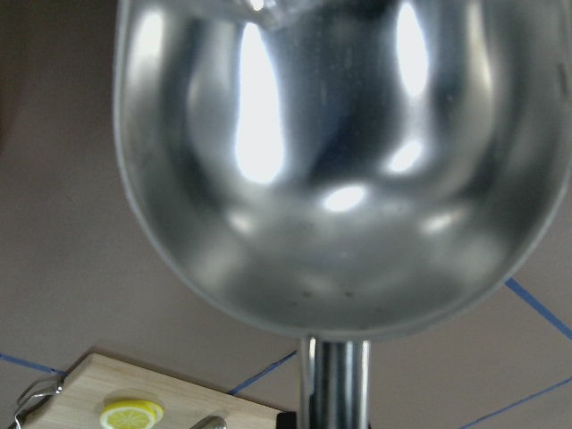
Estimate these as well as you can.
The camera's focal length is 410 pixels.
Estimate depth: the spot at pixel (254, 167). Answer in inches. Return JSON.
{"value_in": 4.8}
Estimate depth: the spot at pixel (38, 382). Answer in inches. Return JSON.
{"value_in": 17.9}
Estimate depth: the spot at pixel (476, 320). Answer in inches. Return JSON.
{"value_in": 18.6}
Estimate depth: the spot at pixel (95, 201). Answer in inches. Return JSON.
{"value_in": 12.0}
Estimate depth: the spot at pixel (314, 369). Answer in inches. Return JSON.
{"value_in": 4.2}
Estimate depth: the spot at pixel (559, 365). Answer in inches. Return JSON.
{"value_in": 22.5}
